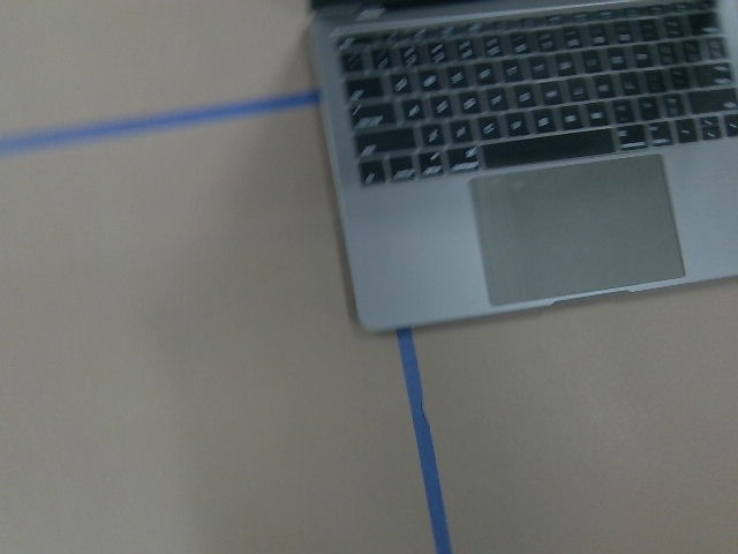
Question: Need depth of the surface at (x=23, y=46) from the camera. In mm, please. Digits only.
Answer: 337

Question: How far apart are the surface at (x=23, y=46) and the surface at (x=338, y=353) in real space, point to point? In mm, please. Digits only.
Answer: 279

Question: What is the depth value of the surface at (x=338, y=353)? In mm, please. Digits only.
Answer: 338

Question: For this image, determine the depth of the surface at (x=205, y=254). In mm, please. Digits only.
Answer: 336

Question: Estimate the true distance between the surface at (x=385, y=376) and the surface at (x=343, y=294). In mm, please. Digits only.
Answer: 59

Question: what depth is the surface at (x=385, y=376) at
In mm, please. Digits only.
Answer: 339

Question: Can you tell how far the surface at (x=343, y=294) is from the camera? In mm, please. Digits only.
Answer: 342

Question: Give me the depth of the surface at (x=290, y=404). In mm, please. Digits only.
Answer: 332

